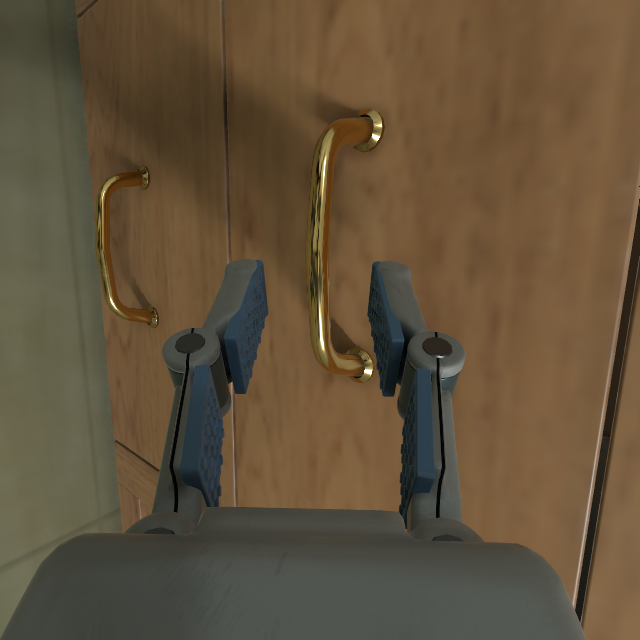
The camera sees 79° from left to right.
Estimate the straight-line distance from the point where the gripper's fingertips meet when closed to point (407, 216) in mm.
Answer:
89

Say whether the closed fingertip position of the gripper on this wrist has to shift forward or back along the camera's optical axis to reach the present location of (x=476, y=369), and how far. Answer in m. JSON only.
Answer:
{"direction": "forward", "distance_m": 0.047}

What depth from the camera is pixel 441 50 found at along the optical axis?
0.174 metres

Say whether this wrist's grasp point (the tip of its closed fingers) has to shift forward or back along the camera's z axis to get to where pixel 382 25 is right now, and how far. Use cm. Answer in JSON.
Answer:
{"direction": "forward", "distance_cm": 5.4}

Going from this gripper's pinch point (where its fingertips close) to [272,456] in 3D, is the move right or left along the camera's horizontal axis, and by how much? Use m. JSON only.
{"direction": "left", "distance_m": 0.034}

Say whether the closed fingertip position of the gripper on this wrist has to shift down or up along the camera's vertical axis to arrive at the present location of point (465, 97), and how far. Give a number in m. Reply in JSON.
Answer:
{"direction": "up", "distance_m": 0.095}

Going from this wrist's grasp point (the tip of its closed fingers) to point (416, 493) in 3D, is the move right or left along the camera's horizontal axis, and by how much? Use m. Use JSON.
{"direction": "right", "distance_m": 0.021}

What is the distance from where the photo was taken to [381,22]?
19.0cm

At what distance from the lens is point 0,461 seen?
0.445 meters

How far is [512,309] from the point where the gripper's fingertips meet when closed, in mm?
92

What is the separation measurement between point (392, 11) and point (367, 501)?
0.265 m

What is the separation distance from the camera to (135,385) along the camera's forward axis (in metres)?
0.414

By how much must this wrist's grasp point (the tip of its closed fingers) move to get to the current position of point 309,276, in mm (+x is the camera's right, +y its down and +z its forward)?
(-4, -17, 45)

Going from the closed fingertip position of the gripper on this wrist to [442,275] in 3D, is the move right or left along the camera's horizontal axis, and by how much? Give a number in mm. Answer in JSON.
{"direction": "right", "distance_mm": 61}

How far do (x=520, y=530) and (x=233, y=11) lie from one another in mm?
344

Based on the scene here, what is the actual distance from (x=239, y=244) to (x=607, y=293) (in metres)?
0.218

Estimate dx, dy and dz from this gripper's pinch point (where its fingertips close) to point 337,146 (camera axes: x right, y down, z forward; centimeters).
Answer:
(0.9, -7.6, 4.0)

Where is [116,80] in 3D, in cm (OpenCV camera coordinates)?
(-18.8, -22.2, 35.6)

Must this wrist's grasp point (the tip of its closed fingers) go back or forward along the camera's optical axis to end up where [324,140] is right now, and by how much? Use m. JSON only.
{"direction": "forward", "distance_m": 0.038}

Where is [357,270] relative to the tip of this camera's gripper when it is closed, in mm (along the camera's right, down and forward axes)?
(22, -24, 82)
